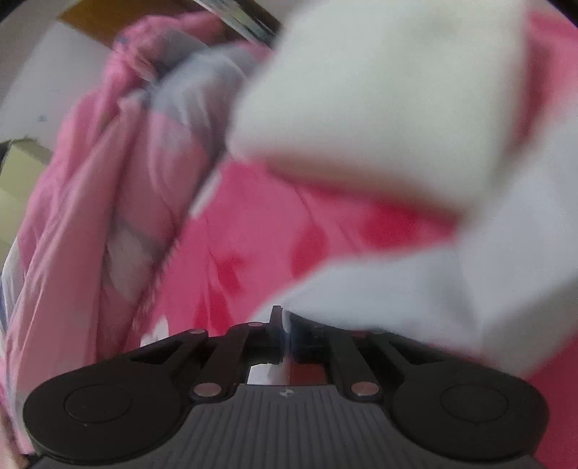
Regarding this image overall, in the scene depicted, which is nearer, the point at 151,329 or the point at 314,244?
the point at 314,244

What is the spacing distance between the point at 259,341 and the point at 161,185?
0.42 m

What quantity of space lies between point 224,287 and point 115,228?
277 millimetres

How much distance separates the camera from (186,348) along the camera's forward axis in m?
0.08

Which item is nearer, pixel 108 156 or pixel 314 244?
pixel 314 244

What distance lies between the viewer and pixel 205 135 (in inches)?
17.78

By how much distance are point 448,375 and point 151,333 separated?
1.461ft

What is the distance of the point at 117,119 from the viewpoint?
1.261 ft

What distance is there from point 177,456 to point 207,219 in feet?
1.28

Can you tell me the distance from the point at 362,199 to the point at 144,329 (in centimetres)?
42.8

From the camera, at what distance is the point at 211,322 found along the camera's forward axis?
0.28 meters

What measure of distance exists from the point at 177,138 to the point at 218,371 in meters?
0.46

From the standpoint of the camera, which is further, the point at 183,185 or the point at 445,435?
the point at 183,185

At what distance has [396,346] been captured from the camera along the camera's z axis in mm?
81

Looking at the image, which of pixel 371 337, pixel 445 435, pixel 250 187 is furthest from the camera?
pixel 250 187

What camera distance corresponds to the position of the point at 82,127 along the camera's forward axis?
359mm

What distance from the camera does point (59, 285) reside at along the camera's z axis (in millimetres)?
313

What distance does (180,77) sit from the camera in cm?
41.7

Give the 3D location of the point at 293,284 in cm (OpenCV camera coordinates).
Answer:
(0.4, 2.9, 22.2)

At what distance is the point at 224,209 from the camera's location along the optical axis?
375 millimetres

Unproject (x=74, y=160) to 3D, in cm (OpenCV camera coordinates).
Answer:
(-37.2, -15.4, 34.1)

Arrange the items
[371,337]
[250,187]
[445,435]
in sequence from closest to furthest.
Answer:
[445,435], [371,337], [250,187]

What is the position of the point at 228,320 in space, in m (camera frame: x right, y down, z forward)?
(-0.061, 0.072, 0.263)
